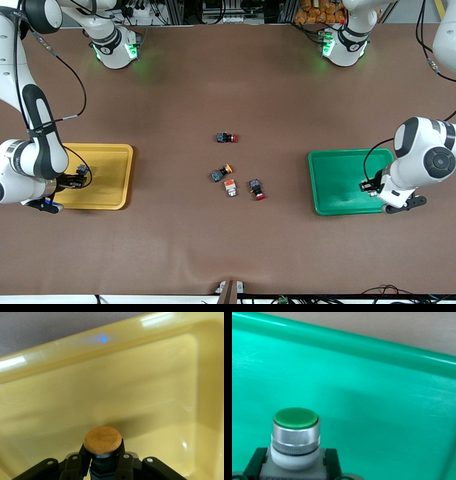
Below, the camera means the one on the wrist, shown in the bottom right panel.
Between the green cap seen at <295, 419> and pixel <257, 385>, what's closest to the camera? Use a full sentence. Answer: Checking the green cap seen at <295, 419> against pixel <257, 385>, the one with less depth is the green cap seen at <295, 419>.
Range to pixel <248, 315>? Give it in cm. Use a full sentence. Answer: The camera depth at pixel <248, 315> is 20.2 centimeters.
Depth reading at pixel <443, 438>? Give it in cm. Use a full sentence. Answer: Pixel <443, 438> appears at a camera distance of 27.2 centimeters.
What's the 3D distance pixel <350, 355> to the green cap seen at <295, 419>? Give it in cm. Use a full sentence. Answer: Taking depth into account, pixel <350, 355> and the green cap seen at <295, 419> are 12.1 centimeters apart.
